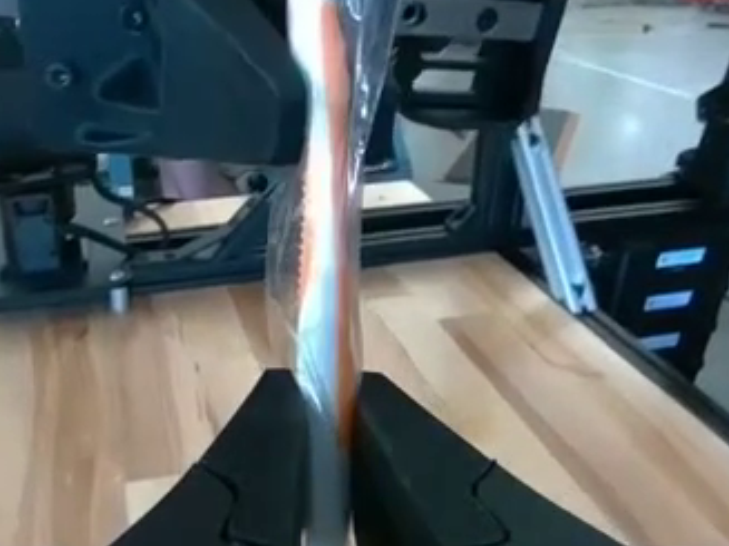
[request] What's the camera's distance to point column 221, row 237? A rough figure will do. Use a full sentence.
[reply] The depth of point column 221, row 237 is 54 centimetres.
[request] Find the distance between point column 313, row 359 and the camera. A rough figure will do. Use a full sentence.
[reply] From where the picture was taken, point column 313, row 359 is about 9 centimetres away.
[request] In this picture, how far from the camera is point column 520, row 152? A rough figure will do. Use a full sentence.
[reply] The camera depth at point column 520, row 152 is 57 centimetres.
[request] What's the 3D distance point column 221, row 237 to point column 308, row 45? A rough figure will do. Use a full sentence.
[reply] The direct distance between point column 221, row 237 and point column 308, row 45 works out to 45 centimetres.
[request] I'd like the distance from the camera to point column 723, row 357. A rough figure will do. Use a full sentence.
[reply] The distance between the lens and point column 723, row 357 is 220 centimetres.
[request] Checking: how far is point column 500, row 373 from point column 520, row 152? A rough figure will do. Use a full sentence.
[reply] Point column 500, row 373 and point column 520, row 152 are 19 centimetres apart.
